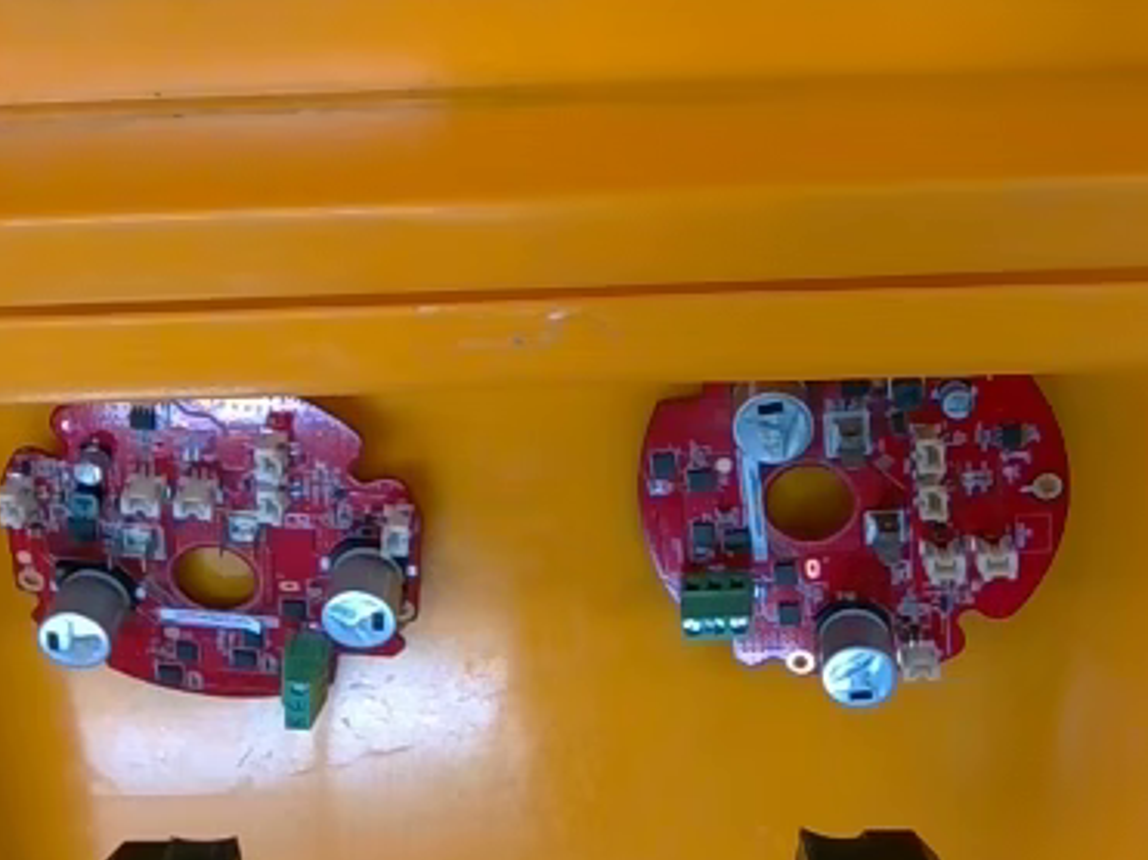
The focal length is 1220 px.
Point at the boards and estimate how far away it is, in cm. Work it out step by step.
Position in the image: (208, 549)
Edges: (10, 546), (419, 546)
Span in the image = 419 - 10 = 409 px
Actual span: about 9.3 cm
Distance = focal length * actual span / span in the image = 1220 * 9.3 / 409 = 27.7 cm
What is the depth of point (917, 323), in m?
0.192
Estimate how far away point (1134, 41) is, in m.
0.240
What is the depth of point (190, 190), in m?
0.197
